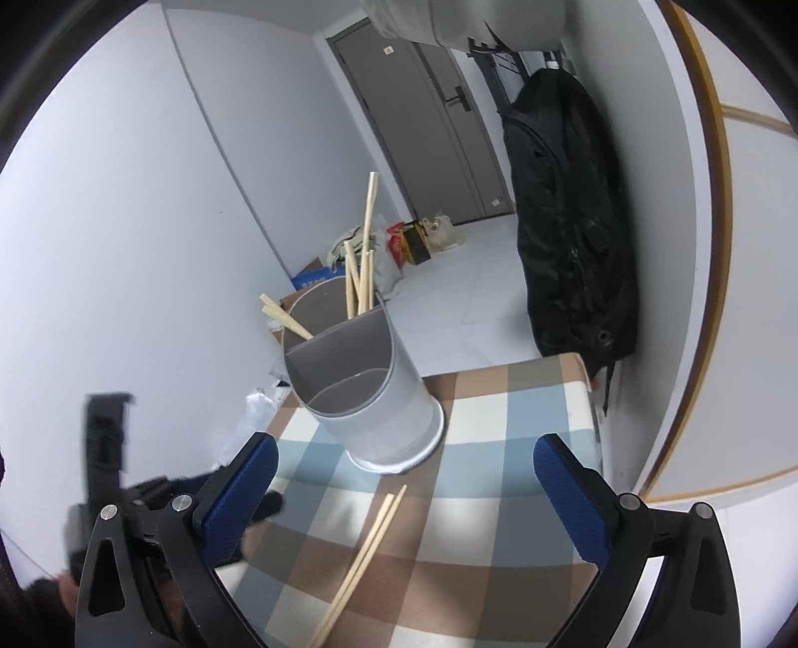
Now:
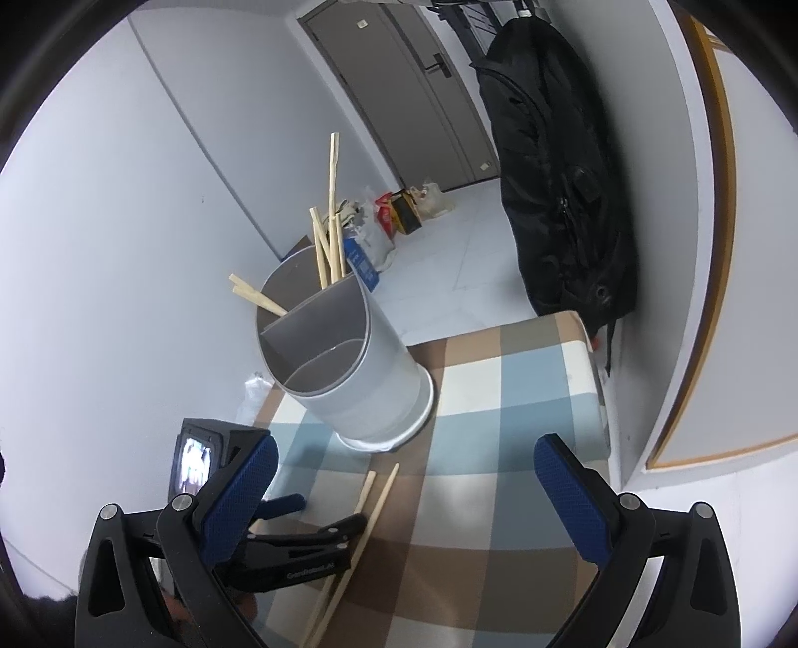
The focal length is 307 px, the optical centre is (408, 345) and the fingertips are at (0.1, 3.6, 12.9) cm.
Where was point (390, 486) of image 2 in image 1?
[398, 505]
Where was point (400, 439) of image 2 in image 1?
[409, 463]
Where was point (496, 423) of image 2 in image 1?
[501, 453]
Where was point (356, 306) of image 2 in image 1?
[382, 338]
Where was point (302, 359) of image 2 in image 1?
[326, 382]
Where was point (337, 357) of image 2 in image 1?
[361, 383]
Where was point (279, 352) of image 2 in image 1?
[302, 373]
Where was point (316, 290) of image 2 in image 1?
[343, 319]
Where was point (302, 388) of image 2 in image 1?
[326, 409]
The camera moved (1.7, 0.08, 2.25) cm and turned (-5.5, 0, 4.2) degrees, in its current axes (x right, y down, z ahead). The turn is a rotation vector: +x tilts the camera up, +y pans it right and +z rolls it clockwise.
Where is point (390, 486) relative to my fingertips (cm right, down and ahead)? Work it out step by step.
In image 1: (398, 505)
Lens distortion: too large to triangulate
Depth ≈ 25.3 cm
Right of the camera ≈ -1.5 cm
Down from the camera ≈ 12.6 cm
Offset = (right, down, depth) - fingertips = (-1.5, 12.6, 25.3) - (0.1, 3.6, 12.9) = (-1.6, 9.0, 12.4) cm
Between the fingers? no
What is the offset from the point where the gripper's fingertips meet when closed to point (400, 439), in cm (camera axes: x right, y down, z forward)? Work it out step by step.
In image 1: (409, 463)
Lens distortion: too large to triangulate
Depth ≈ 27.1 cm
Right of the camera ≈ -0.7 cm
Down from the camera ≈ 8.6 cm
Offset = (right, down, depth) - fingertips = (-0.7, 8.6, 27.1) - (0.1, 3.6, 12.9) = (-0.8, 5.0, 14.2) cm
Between the fingers? no
